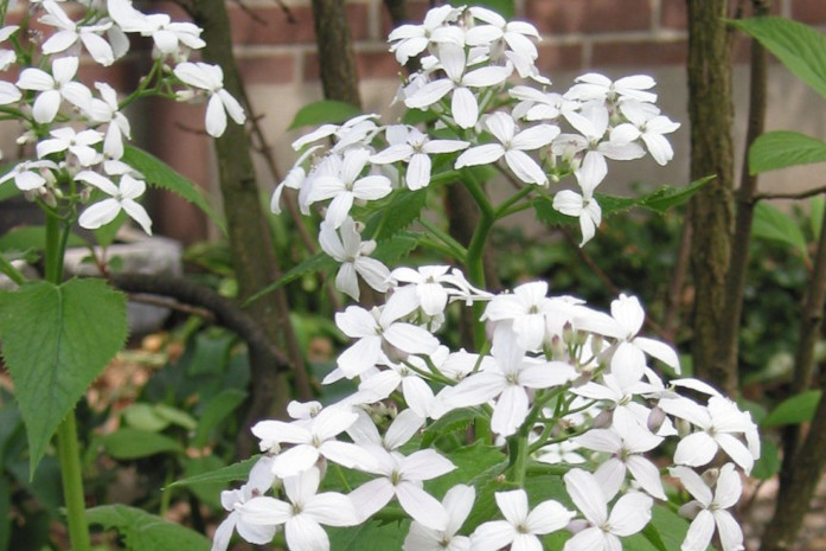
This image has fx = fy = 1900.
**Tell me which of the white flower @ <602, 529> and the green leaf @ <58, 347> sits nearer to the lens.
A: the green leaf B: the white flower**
B

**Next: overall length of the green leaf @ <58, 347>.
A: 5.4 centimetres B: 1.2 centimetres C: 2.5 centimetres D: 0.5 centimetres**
A

